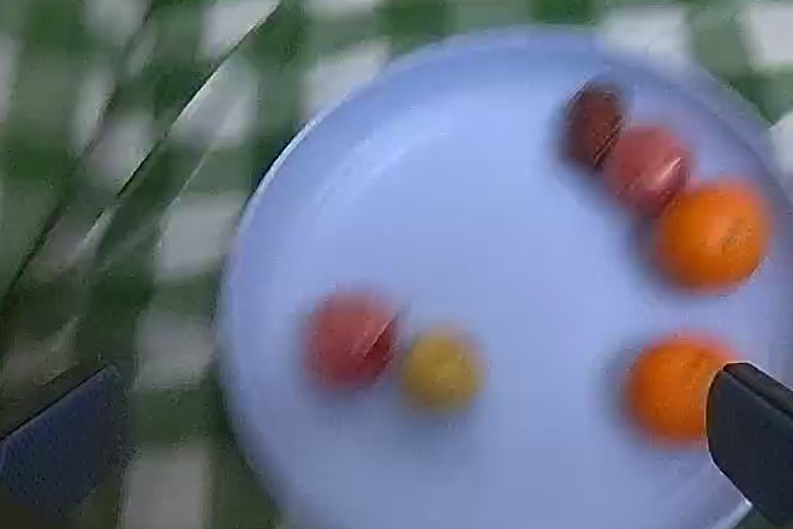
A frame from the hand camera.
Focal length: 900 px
[request] Measure the width of the yellow-green fruit seen at (439, 368) from the image. (Unit: cm)
[reply] Looks like 2.5 cm.
[request] From where the camera stands, is the light blue plate or the yellow-green fruit seen at (439, 368) closer?
[reply] The yellow-green fruit is closer to the camera.
